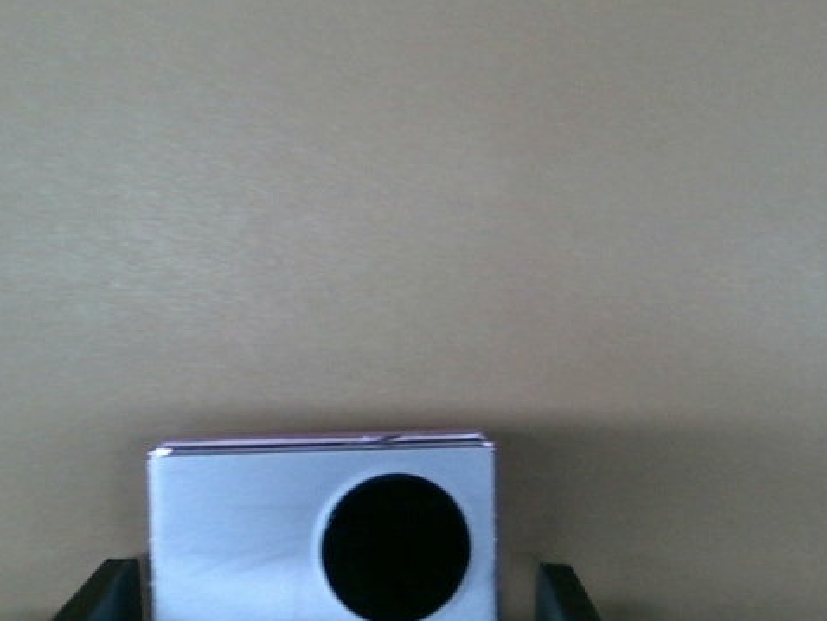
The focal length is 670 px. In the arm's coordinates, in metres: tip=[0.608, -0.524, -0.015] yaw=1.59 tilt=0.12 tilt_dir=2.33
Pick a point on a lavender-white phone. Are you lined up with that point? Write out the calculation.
Lavender-white phone: pixel (319, 585)
Spot straight below the gripper: (340, 577)
Offset right in the image ≈ -0.005 m
Offset up in the image ≈ 0.011 m
Image right, in the arm's axes = (cos(yaw), sin(yaw)) = (cos(1.59), sin(1.59)) = (-0.019, 1.000)
Image up, in the arm's axes = (-sin(yaw), cos(yaw)) = (-1.000, -0.019)
Move = offset right * image right + offset up * image up = -0.005 * (-0.019, 1.000) + 0.011 * (-1.000, -0.019) = (-0.011, -0.005) m
Goal = tip + move = (0.608, -0.524) + (-0.011, -0.005) = (0.597, -0.529) m
Distance to move = sqrt((-0.011)^2 + (-0.005)^2) = 0.012 m
Lined up (within 0.02 m)? 0.012 < 0.02, so yes
